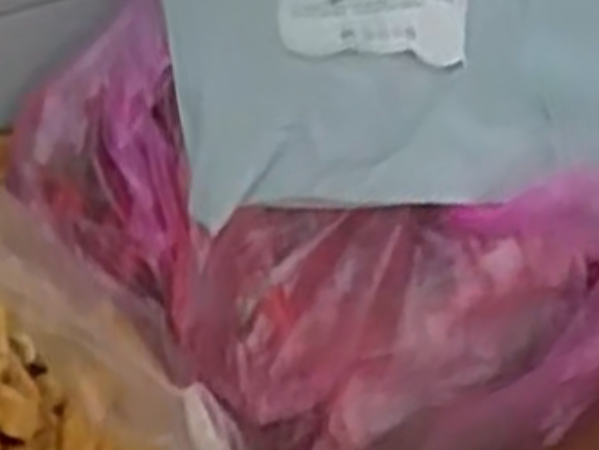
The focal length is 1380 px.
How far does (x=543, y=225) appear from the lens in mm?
484

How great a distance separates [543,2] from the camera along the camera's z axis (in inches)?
21.08

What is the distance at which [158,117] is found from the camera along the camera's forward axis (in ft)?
1.910

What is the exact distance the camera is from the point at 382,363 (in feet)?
1.656

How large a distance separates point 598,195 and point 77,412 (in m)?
0.206

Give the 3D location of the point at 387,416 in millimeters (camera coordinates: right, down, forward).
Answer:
(34, 74, 530)

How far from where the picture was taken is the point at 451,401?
523 millimetres

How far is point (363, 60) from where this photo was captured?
0.508 m

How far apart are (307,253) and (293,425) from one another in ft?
0.233

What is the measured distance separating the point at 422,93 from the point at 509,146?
3.9 cm

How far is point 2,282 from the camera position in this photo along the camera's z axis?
0.506 m

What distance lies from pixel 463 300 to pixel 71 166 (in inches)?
8.08

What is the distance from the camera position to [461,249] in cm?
51.6

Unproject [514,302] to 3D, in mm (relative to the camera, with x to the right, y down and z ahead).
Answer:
(81, 29, 521)

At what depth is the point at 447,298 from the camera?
51.5 cm

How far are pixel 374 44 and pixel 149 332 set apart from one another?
0.161 m

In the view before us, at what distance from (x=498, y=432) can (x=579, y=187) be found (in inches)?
3.84

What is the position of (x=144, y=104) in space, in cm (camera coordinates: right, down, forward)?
(-6.5, -5.0, 57.9)
